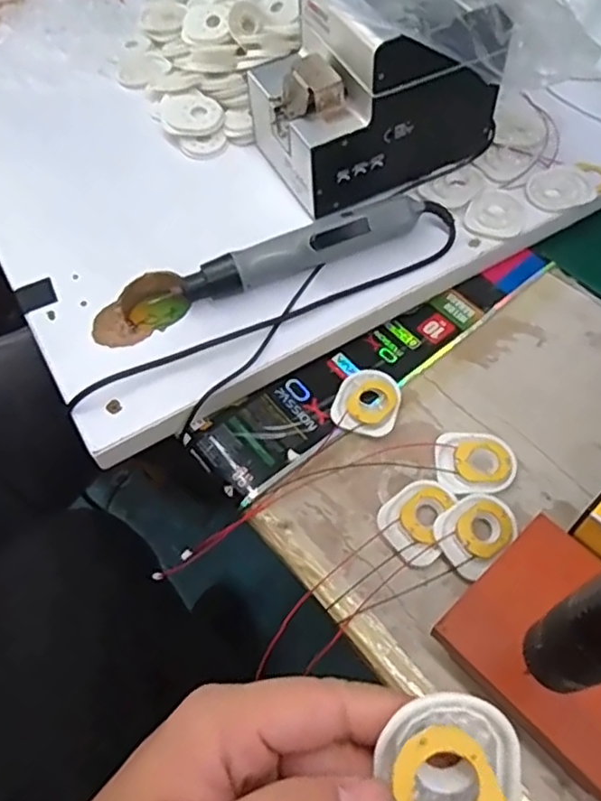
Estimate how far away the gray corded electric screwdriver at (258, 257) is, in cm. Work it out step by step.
Edge pixels: (124, 307), (422, 209)
Real size across the line of sight ≈ 26.0 cm
Size in the image = √((422 - 124)² + (307 - 209)²) = 314 px
Focal length ≈ 650 px
Distance = focal length · real size / size in the image = 650 · 26.0 / 314 = 53.8 cm
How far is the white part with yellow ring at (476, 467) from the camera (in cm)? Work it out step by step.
Edge pixels: (434, 462), (517, 462)
Real size across the line of sight ≈ 6.2 cm
Size in the image = 517 - 434 = 83 px
Distance = focal length · real size / size in the image = 650 · 6.2 / 83 = 48.6 cm
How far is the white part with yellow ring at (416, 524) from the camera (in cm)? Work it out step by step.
Edge pixels: (392, 548), (454, 495)
Real size across the line of sight ≈ 5.7 cm
Size in the image = √((454 - 392)² + (548 - 495)²) = 82 px
Distance = focal length · real size / size in the image = 650 · 5.7 / 82 = 45.2 cm
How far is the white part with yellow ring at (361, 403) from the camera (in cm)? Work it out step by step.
Edge pixels: (332, 404), (401, 404)
Real size across the line of sight ≈ 5.4 cm
Size in the image = 401 - 332 = 69 px
Distance = focal length · real size / size in the image = 650 · 5.4 / 69 = 50.9 cm
